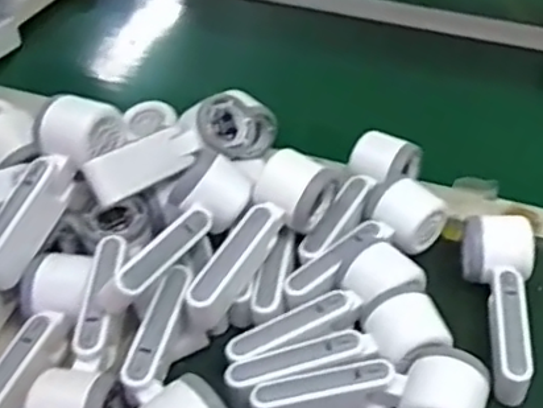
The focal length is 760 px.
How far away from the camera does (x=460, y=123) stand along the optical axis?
1.53 m

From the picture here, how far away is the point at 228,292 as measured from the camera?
2.003ft

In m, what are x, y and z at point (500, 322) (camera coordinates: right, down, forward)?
(0.178, 0.092, 0.576)

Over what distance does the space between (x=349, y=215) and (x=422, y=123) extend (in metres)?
0.89

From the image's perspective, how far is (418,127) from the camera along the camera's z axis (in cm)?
151.3

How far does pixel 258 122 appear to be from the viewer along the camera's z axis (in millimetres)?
755

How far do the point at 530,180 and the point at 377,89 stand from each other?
0.43 metres

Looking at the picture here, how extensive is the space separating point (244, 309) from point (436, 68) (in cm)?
95.9

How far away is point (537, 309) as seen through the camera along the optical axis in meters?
0.62

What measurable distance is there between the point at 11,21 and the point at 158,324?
0.58 meters

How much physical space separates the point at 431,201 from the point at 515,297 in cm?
11.9

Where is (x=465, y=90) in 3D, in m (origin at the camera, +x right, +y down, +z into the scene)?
(0.389, -0.226, 1.484)

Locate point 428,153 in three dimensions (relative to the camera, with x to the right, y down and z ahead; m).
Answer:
(0.329, -0.104, 1.556)

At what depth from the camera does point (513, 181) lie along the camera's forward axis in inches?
63.50

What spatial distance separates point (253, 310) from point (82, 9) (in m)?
0.68

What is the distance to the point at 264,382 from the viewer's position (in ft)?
1.81

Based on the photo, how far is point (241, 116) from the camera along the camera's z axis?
0.73 m

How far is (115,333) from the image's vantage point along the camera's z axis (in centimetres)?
59.7
